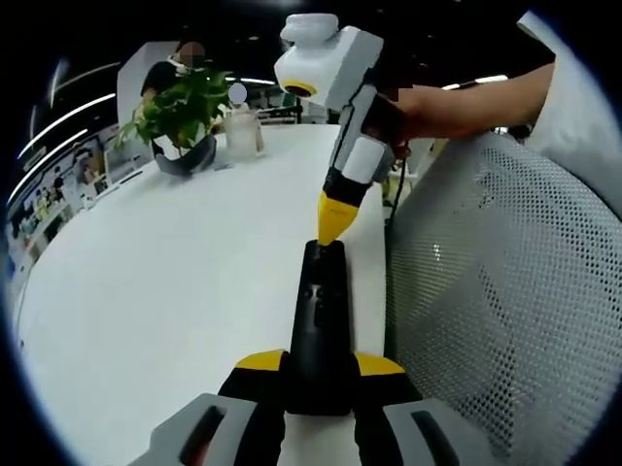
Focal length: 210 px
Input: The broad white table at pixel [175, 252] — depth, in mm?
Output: roughly 205 millimeters
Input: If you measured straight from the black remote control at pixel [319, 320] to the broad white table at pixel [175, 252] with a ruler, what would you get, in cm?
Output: roughly 19.6 centimeters
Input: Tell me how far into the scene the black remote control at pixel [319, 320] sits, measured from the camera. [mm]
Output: roughly 133 millimeters
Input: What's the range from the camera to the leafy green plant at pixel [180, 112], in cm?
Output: roughly 34.2 centimeters
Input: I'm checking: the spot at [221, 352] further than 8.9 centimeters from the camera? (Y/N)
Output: Y
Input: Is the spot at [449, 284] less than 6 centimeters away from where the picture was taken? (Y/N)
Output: N
